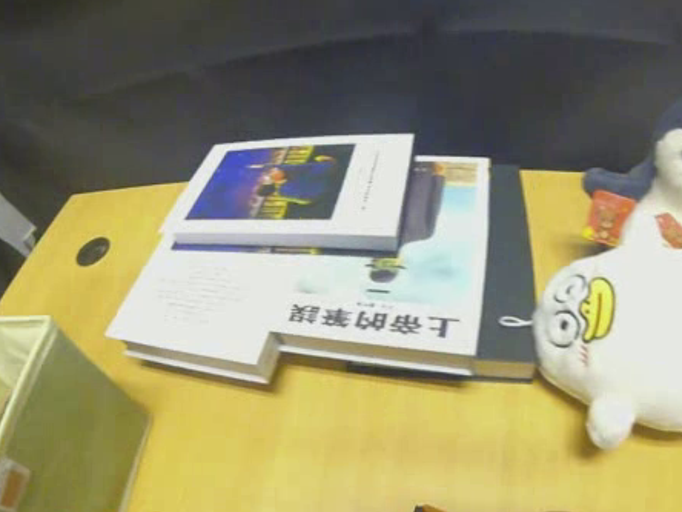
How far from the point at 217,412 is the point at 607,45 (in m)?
0.630

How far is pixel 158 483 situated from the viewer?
0.386 meters

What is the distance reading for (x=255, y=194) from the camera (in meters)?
0.502

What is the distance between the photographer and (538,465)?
13.63 inches

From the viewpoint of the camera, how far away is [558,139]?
60.3 centimetres

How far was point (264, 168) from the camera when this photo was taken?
0.537 metres

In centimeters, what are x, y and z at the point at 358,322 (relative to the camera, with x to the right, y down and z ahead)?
(1.4, 5.9, 39.4)

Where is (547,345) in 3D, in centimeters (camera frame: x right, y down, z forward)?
(16.3, 7.4, 36.6)

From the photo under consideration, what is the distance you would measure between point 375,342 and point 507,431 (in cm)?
14.1

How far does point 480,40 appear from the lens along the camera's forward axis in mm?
536

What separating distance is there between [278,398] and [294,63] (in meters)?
0.471

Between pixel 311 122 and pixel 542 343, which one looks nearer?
pixel 542 343

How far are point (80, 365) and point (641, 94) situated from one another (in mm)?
688

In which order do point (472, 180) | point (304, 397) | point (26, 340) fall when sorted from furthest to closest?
point (472, 180) → point (304, 397) → point (26, 340)

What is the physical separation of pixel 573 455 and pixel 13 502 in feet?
1.404

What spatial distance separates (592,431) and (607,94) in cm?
46.0

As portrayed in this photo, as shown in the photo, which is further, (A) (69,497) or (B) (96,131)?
(B) (96,131)

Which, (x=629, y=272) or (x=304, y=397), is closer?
(x=629, y=272)

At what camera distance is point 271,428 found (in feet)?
1.360

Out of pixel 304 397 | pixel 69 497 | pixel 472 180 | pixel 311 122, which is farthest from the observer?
pixel 311 122

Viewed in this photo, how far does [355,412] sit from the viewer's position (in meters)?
0.414

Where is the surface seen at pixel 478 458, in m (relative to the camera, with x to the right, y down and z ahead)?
(0.114, 0.181, 0.362)

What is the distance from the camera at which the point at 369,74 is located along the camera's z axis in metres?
0.606
